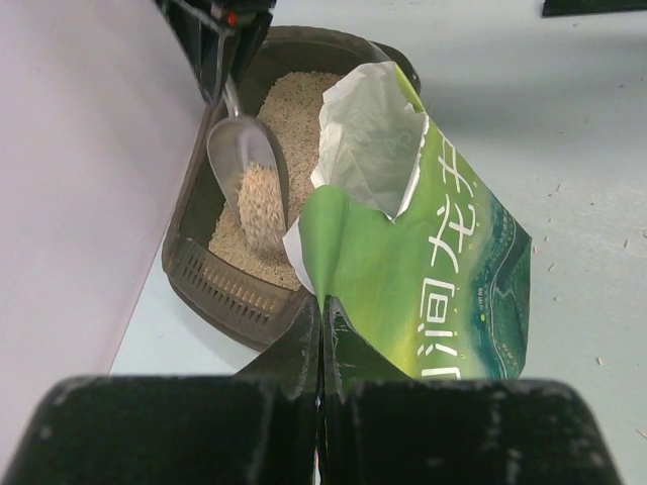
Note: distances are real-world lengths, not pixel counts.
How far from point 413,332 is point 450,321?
0.04 metres

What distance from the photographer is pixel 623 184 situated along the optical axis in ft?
1.15

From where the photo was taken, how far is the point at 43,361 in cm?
55.0

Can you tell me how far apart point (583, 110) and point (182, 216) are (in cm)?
45.4

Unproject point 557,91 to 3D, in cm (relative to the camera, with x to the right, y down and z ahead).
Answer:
(22.8, -15.3, 38.7)

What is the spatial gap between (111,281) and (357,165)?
52.3 centimetres

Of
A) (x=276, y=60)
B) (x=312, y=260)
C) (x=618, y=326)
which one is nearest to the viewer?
(x=312, y=260)

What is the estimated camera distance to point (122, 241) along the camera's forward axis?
22.98 inches

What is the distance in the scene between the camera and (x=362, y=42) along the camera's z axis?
37.4 cm

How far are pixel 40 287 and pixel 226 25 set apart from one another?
42.5 cm

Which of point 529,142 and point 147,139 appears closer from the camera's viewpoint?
point 529,142

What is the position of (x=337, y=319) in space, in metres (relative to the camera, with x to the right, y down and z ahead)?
(0.003, 0.021, 0.112)

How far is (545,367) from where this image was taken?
0.35m

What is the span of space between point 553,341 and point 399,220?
259 mm

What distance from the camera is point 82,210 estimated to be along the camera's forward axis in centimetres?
52.2

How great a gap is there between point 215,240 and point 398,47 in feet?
1.13

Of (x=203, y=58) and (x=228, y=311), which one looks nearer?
(x=203, y=58)

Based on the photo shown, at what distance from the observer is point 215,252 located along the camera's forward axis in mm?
546

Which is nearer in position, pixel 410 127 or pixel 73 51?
pixel 410 127

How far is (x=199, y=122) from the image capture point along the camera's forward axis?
2.037ft

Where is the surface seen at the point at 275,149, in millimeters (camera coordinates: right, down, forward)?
(-53, -99, 406)

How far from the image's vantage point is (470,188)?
0.782 feet

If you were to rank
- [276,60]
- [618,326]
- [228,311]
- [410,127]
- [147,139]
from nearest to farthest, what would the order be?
[410,127] → [618,326] → [228,311] → [276,60] → [147,139]
